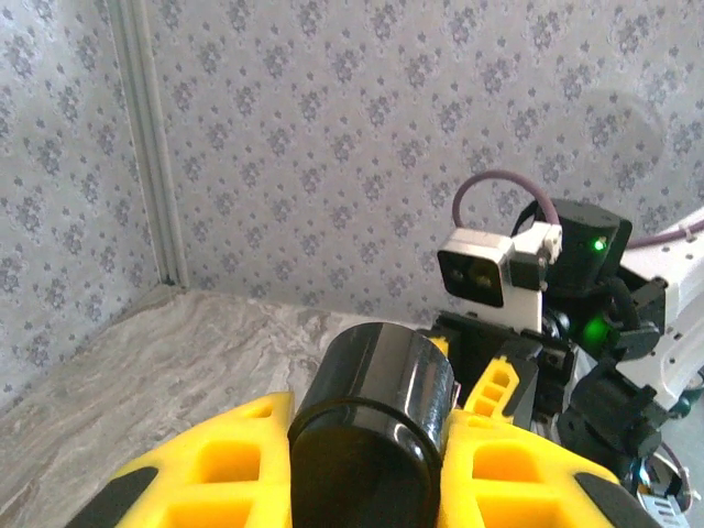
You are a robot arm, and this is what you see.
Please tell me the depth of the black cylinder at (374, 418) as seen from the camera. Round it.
Estimated at 0.07 m.
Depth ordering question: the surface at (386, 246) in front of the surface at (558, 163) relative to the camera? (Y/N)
N
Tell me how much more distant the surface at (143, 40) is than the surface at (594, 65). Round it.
Estimated 0.10 m.
